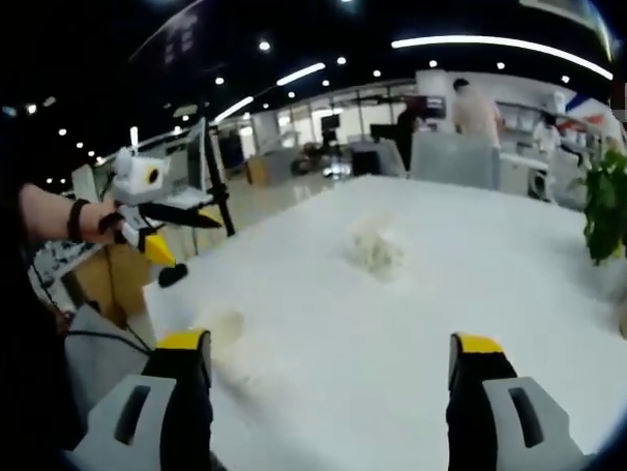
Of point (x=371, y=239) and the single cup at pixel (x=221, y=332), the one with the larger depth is point (x=371, y=239).
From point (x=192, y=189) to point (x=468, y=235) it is 89 cm.
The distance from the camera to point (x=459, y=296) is 30 cm.
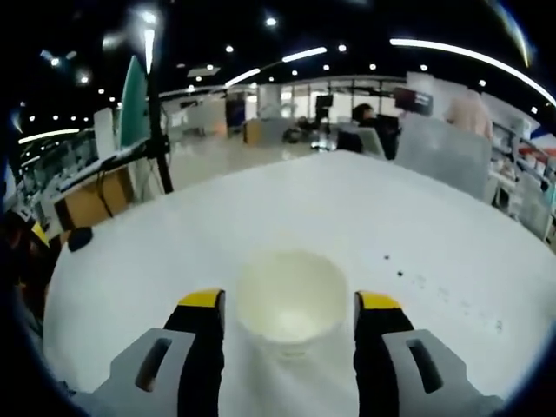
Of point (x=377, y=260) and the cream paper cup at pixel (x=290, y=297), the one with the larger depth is point (x=377, y=260).
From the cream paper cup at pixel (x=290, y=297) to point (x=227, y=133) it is 569 cm.
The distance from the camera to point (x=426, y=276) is 19 cm.
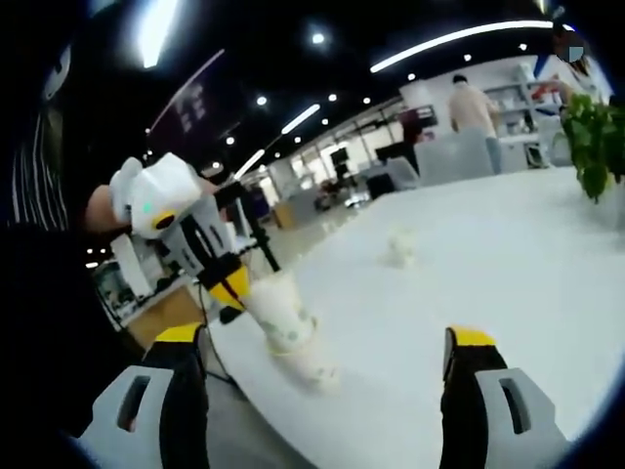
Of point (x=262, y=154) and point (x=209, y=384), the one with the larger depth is point (x=262, y=154).
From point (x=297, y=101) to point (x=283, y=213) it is 282 cm.
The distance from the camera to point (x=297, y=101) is 381 cm.
